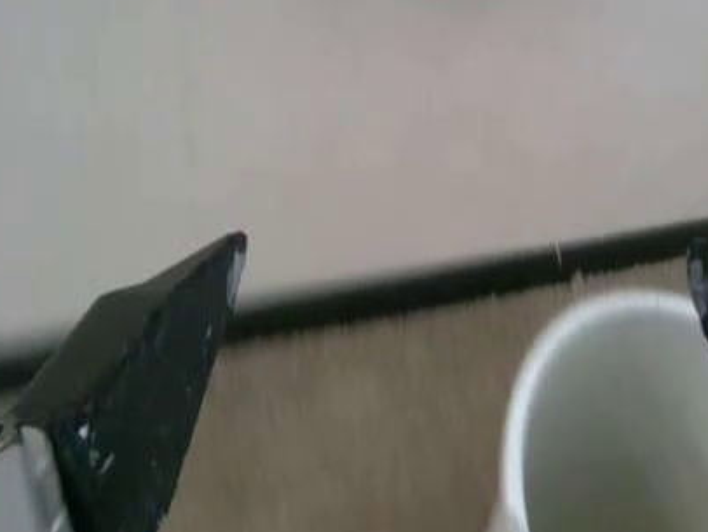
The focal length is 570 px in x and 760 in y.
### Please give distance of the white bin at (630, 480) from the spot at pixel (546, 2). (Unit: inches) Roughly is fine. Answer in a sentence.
It's about 13 inches.

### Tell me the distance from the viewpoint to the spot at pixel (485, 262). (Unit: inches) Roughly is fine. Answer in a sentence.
I'd estimate 29 inches.

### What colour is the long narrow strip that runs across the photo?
Black

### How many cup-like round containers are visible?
One

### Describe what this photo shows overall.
A white, round, open-topped container like a cup is at the lower right against a brown surface. A dark strip separates the brown surface from a plain pale area above it. Dark gripper fingers reach in from the left and right edges, and the picture is rather blurry.

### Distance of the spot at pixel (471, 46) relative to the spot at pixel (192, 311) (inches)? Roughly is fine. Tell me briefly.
Close to 19 inches.

